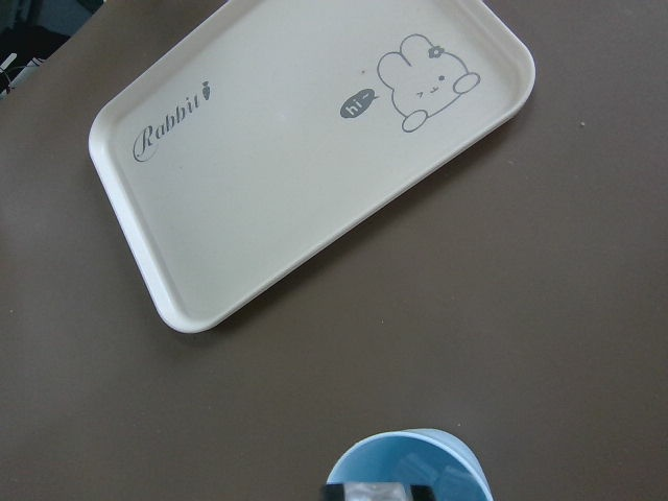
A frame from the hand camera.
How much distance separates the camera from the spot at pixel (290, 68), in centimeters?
37cm

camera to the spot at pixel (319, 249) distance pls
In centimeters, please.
32cm

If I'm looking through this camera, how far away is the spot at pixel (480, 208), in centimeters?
30cm

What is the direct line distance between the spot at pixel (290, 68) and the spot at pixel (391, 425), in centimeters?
27cm

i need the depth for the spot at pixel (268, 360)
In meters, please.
0.33m

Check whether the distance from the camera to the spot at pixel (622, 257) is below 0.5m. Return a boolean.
true

